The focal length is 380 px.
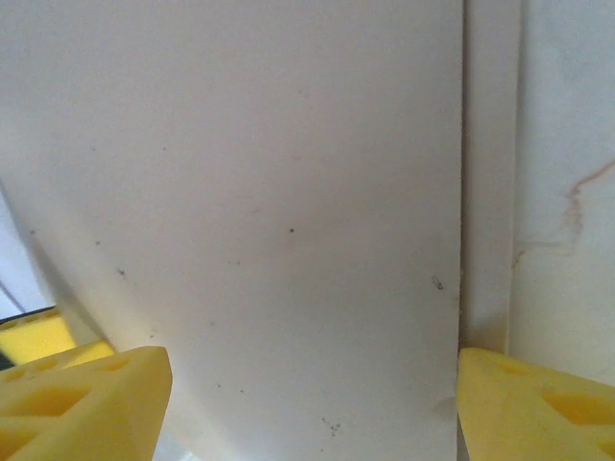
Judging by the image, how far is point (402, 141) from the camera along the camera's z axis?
7.9 cm

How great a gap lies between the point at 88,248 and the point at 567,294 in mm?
215

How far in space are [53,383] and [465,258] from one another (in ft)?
0.287

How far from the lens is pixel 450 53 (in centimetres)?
6.7

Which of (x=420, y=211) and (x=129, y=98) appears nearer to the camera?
(x=420, y=211)

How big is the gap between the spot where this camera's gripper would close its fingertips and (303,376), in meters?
0.042

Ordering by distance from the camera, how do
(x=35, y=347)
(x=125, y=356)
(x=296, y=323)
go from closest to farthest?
(x=125, y=356) < (x=296, y=323) < (x=35, y=347)

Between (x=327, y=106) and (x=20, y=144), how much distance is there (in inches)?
8.11

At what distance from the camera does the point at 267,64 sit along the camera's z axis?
9.0 cm

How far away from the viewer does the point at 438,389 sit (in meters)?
0.100

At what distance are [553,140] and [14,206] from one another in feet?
1.036

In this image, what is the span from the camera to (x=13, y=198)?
0.838ft

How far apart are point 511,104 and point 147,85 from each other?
0.106m

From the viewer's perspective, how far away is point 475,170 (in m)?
0.074

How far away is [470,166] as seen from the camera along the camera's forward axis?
75 millimetres

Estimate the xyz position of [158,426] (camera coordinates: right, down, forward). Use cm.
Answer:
(-3.5, 4.7, 8.9)

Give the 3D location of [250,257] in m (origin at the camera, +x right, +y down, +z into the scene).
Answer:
(-0.018, 0.009, 0.123)

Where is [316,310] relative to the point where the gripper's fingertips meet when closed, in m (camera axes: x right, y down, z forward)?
(0.002, -0.009, 0.021)

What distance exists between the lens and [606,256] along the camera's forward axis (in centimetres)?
6.9

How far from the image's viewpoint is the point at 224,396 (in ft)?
0.581

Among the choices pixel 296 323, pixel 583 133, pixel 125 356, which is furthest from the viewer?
pixel 296 323

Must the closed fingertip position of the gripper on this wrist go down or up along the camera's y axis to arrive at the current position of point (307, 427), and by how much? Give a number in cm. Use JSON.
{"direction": "down", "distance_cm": 4.2}

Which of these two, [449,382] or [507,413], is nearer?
[507,413]

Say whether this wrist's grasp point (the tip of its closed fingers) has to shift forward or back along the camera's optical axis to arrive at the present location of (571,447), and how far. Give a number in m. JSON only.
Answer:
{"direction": "back", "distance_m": 0.039}

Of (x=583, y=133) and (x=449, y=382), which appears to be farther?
(x=449, y=382)

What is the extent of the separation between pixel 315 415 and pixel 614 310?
101 mm

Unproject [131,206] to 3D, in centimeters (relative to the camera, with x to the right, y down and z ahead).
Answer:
(-7.3, -1.0, 15.8)
